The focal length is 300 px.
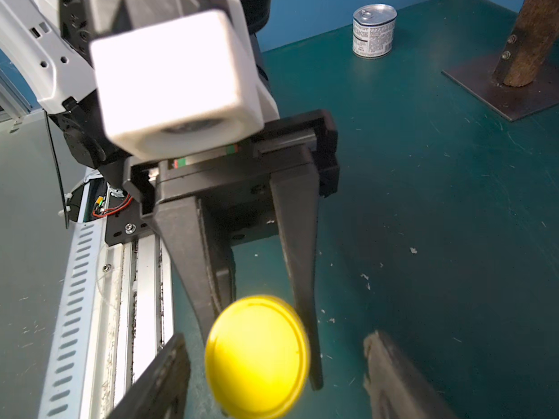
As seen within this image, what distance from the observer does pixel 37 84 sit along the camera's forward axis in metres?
0.294

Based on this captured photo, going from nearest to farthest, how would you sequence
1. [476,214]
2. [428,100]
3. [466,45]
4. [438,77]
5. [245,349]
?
[245,349]
[476,214]
[428,100]
[438,77]
[466,45]

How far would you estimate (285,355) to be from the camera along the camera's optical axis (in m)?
0.097

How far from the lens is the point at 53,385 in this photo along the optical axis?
1.000 ft

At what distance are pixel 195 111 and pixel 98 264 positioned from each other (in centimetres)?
39.2

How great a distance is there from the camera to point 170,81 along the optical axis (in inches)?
2.27

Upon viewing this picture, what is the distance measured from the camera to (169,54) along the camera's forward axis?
5.7cm

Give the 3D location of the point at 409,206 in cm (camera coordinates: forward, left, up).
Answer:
(36.8, -15.6, 0.5)

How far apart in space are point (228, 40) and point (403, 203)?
0.355 m

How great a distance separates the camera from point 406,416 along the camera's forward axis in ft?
0.249

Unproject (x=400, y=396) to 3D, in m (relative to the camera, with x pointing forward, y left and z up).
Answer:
(0.079, -0.029, -0.042)

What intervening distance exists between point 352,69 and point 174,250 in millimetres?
531

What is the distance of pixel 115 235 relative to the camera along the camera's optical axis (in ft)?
1.302

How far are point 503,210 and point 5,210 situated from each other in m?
0.687

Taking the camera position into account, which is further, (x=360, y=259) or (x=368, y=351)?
(x=360, y=259)

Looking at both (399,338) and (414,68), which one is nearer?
(399,338)

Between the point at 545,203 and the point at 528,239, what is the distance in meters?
0.056

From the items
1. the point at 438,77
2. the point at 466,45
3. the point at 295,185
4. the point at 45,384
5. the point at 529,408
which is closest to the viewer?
the point at 295,185

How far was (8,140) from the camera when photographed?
575 millimetres

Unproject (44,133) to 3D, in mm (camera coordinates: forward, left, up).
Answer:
(572, 462, 141)

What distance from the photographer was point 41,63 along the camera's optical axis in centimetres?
28.5

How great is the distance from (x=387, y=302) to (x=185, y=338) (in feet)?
0.672

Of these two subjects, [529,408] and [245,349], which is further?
[529,408]
